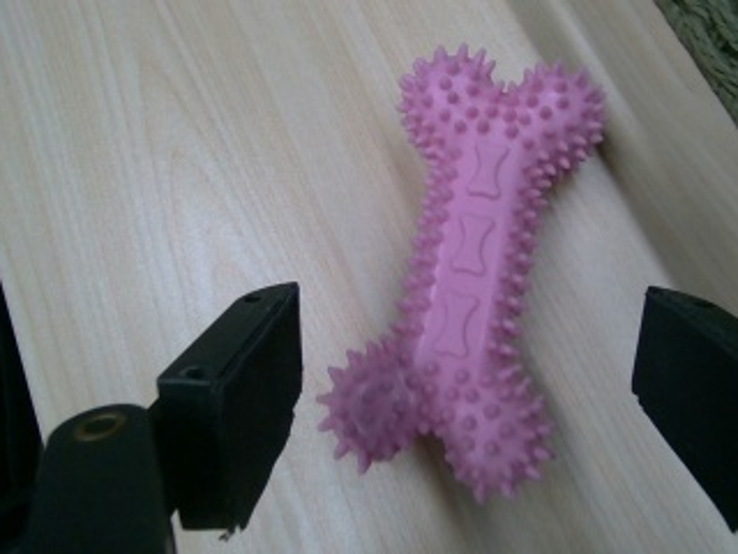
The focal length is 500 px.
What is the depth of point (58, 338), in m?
0.158
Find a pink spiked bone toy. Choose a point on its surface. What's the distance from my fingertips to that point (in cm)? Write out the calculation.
Where the fingertips would meet: pixel (458, 306), depth ~ 11.2 cm
Pink spiked bone toy: pixel (503, 137), depth ~ 13.6 cm
Forward = object depth - fingertip depth = 13.6 - 11.2 = 2.4 cm
Right of the fingertips ~ 1.4 cm
Down from the fingertips ~ -4.4 cm
Total distance = sqrt(forward**2 + right**2 + down**2) = sqrt(2.4**2 + 1.4**2 + (-4.4)**2) = 5.2 cm
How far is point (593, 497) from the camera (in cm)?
13.8
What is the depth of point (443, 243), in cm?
12.9
